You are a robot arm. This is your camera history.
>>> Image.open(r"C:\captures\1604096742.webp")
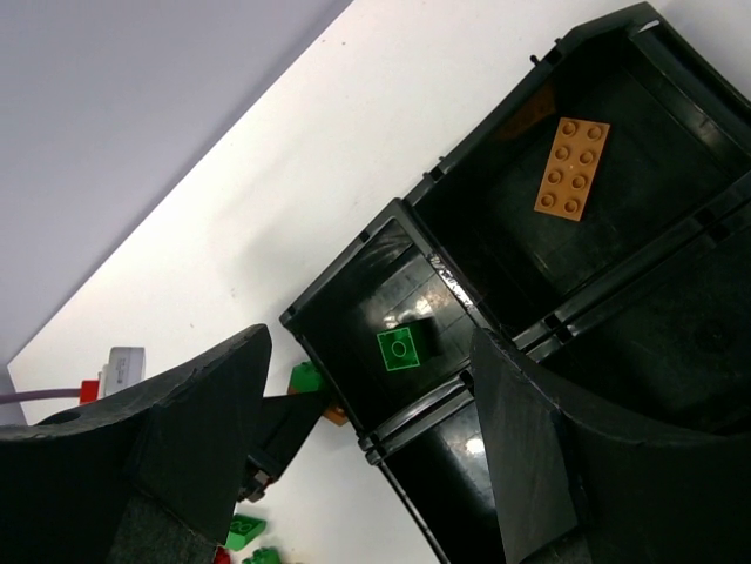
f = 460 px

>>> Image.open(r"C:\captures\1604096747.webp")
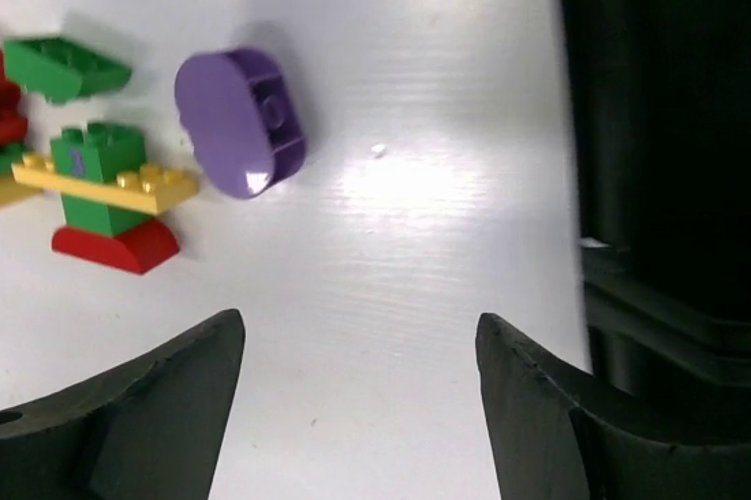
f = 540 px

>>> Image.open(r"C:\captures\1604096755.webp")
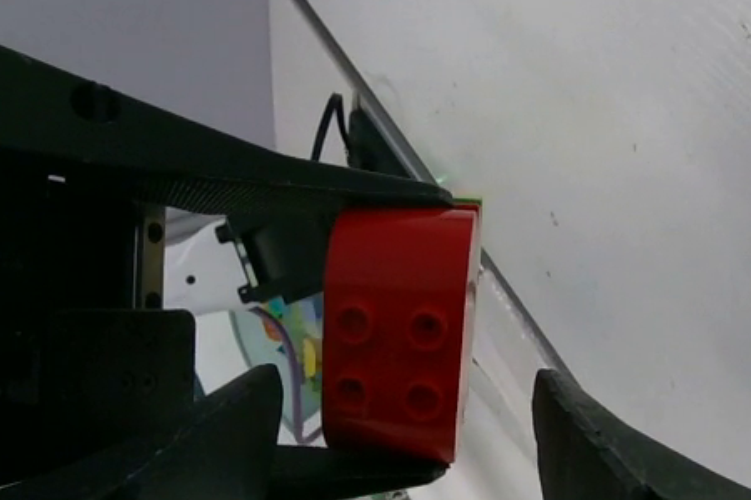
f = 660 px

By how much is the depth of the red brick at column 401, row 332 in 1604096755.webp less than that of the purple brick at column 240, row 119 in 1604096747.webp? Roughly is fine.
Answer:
0.08 meters
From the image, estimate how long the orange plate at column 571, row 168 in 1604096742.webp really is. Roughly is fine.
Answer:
0.06 meters
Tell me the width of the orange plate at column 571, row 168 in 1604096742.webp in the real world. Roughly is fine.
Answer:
0.03 meters
